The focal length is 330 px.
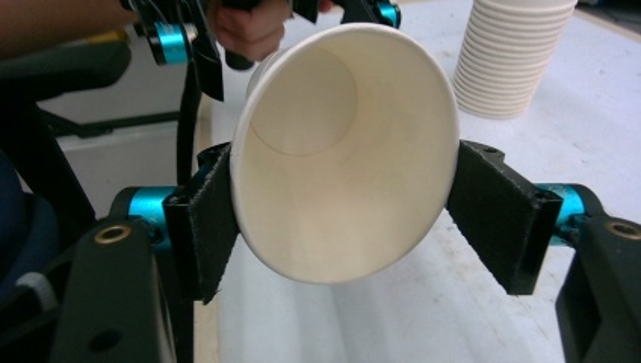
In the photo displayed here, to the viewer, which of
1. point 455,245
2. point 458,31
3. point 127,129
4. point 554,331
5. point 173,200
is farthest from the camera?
point 127,129

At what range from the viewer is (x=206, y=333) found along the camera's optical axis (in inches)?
7.02

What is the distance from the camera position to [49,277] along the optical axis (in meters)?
0.064

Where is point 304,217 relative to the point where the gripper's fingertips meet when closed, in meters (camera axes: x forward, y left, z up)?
(0.005, 0.014, -0.006)

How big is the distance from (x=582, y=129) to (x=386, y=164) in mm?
259

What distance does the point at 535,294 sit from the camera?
0.183 meters

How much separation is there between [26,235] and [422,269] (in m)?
0.306

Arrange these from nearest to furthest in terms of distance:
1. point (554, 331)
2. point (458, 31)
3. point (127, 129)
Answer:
1. point (554, 331)
2. point (458, 31)
3. point (127, 129)

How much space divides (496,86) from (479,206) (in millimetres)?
234

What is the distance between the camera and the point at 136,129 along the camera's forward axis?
145.3 cm

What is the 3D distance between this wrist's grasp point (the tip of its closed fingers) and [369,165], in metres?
0.027

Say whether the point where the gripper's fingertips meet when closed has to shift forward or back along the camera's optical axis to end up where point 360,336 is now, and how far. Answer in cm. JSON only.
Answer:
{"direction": "forward", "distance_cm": 6.1}

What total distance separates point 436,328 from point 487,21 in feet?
0.750

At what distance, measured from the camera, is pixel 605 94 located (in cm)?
31.8

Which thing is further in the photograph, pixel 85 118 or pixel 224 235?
pixel 85 118

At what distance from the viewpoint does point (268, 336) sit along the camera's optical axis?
0.176 m

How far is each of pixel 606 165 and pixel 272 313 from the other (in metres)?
0.270

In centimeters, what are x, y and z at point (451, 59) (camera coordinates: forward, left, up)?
(38.4, -15.4, 14.2)

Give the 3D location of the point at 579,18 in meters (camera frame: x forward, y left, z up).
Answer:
(0.446, -0.355, 0.222)

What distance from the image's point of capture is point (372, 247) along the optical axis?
11.4cm

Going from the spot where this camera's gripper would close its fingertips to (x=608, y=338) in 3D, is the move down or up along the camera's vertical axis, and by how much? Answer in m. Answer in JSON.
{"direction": "down", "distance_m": 0.019}

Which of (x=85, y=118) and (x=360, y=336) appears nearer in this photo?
(x=360, y=336)

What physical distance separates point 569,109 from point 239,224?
0.341m

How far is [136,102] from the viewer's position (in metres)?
1.595

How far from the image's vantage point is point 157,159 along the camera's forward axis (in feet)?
4.271

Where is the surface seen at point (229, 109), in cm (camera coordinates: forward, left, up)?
(33.5, 9.3, 7.3)

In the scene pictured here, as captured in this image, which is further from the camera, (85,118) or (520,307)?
(85,118)
